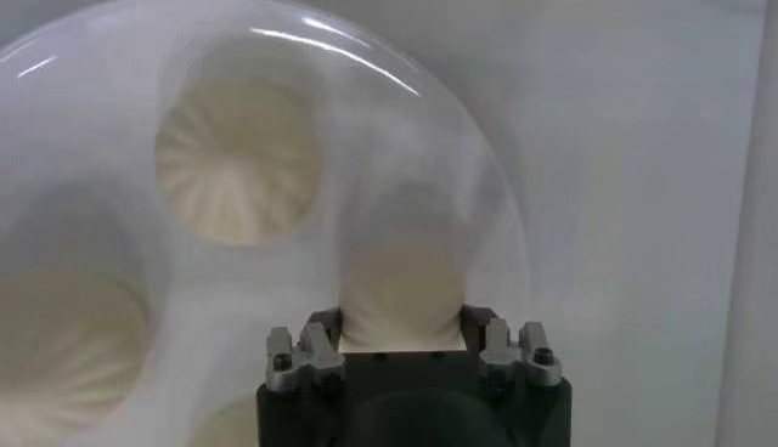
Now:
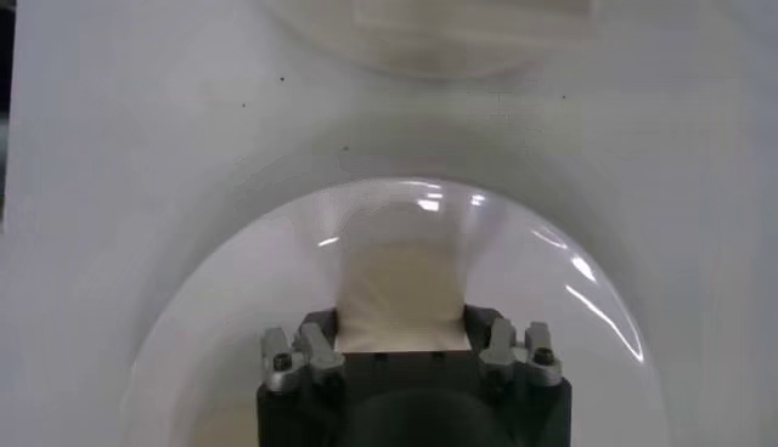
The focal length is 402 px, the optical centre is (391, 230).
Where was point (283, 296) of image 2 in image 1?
[101, 140]
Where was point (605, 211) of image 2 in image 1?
[495, 71]
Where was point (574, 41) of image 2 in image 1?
out of view
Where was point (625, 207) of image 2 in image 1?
[516, 68]
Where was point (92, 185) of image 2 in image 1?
out of view
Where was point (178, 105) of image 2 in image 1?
out of view
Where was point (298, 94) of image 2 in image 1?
out of view
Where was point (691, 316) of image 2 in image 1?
[572, 190]
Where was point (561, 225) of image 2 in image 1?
[444, 82]
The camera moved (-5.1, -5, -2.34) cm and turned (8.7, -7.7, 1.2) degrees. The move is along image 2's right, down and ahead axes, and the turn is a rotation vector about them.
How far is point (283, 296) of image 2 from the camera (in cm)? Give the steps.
In image 1: (101, 140)
Lens distortion: small
Corrected for the turn = (101, 140) rotated by (-8.7, 7.7, -1.2) degrees = (180, 212)
Parallax in x = 180 - 283 = -103 px
Pixels from centre = 180 - 391 = -211 px
Depth = (focal length · move right - pixels from centre · move ahead) / parallax = (402 · (-5.1) - (-211) · (-2.34)) / (-103) = (-2050.2 - 493.74) / (-103) = -2543.94 / (-103) = 24.7 cm
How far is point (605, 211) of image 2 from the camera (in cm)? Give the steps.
In image 1: (495, 71)
Lens distortion: small
Corrected for the turn = (495, 71) rotated by (-8.7, 7.7, -1.2) degrees = (546, 130)
Parallax in y = 130 - 211 = -81 px
Pixels from centre = 130 - 230 = -100 px
Depth = (focal length · move down - pixels from centre · move ahead) / parallax = (402 · (-5) - (-100) · (-2.34)) / (-81) = (-2010 - 234) / (-81) = -2244 / (-81) = 27.7 cm
